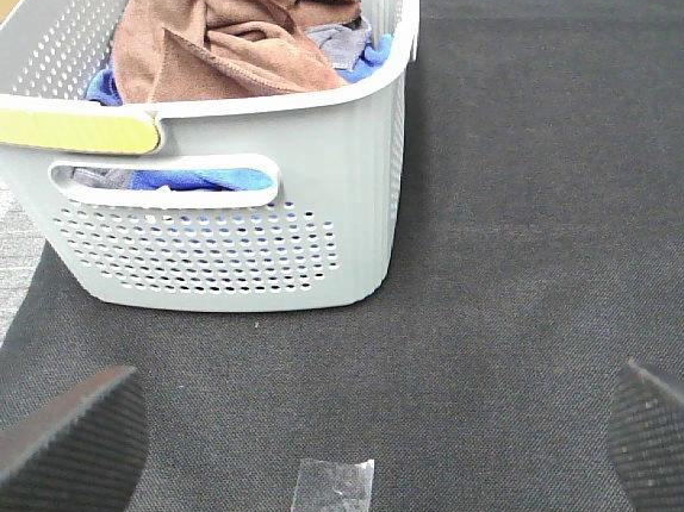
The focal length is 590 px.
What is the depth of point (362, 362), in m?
0.395
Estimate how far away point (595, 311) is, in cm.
41.8
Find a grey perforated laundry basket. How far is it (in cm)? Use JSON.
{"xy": [240, 243], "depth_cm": 35.2}
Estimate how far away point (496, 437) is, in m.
0.361
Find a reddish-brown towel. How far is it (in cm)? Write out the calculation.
Pixel: (228, 47)
Endpoints: (113, 48), (318, 48)
Apparent size = 318 - 113 = 205 px
Physical size ≈ 16.7 cm
Distance from the camera = focal length × physical size / apparent size = 590 × 16.7 / 205 = 48.1 cm
